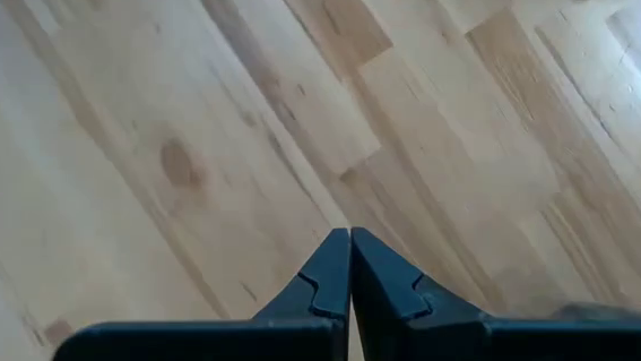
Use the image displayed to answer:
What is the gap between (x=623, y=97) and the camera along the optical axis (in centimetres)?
24.6

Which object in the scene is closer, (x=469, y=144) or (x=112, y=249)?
(x=112, y=249)

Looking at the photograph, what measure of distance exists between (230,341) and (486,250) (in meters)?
0.225

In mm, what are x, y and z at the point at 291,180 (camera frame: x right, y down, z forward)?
(-18, 0, 222)

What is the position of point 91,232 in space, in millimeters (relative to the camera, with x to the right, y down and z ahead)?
(-132, 30, 208)

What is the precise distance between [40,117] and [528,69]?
305mm

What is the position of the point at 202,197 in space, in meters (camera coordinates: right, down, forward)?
(-0.069, 0.010, 0.216)

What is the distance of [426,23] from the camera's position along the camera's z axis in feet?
0.782

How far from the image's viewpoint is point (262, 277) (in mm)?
215

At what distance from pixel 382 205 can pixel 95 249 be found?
169 millimetres

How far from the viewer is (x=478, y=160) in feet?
0.765

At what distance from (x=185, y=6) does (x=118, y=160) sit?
103 mm

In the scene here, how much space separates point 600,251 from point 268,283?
0.211 meters

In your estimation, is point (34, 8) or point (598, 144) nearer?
point (34, 8)

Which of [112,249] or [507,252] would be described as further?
[507,252]

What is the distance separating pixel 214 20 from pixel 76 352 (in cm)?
22.7

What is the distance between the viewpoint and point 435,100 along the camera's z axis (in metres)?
0.234

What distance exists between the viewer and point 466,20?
24.1 centimetres

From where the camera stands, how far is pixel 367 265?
81 mm

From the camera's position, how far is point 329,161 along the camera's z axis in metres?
0.225

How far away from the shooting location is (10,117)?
210 mm
